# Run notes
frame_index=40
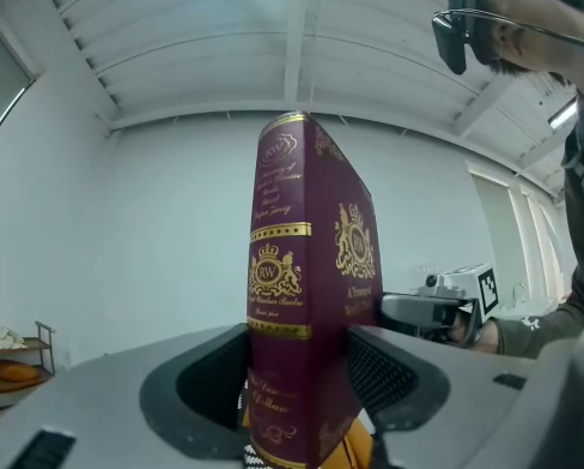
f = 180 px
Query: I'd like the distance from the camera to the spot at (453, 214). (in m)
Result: Depth: 1.47 m.
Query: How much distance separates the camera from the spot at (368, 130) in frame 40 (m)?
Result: Looks like 1.65 m.
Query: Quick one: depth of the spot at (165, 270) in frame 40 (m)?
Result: The spot at (165, 270) in frame 40 sits about 1.19 m away.
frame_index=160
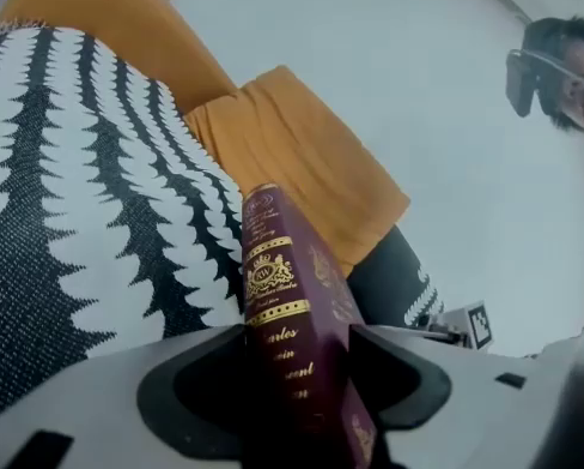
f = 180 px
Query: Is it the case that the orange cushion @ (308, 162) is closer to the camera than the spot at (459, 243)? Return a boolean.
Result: True
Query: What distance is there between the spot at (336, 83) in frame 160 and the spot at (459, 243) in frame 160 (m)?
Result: My estimate is 0.94 m.
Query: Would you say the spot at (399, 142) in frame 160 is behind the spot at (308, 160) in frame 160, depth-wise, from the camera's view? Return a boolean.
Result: True
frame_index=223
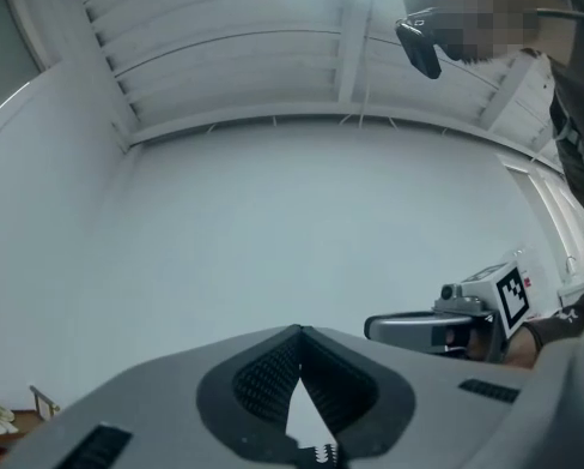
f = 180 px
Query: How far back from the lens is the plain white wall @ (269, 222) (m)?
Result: Roughly 1.07 m from the viewpoint.
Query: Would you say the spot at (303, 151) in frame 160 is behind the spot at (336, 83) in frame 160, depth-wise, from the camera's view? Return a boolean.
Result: False
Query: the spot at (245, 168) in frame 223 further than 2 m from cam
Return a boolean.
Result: False
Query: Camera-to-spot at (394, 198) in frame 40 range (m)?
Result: I'd estimate 1.45 m.
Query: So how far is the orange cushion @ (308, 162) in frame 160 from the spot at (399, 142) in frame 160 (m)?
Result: About 0.51 m apart.
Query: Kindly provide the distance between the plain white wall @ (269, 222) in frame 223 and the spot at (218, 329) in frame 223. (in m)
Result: 0.65 m or so.
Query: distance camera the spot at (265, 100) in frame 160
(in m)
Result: Looks like 0.34 m.
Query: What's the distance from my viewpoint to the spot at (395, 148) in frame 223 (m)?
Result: Roughly 1.39 m from the viewpoint.
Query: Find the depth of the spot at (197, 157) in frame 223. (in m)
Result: The spot at (197, 157) in frame 223 sits about 1.34 m away.
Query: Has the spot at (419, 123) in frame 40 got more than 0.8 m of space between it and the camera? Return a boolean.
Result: True
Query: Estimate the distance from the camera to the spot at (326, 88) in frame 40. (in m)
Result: Close to 1.42 m.
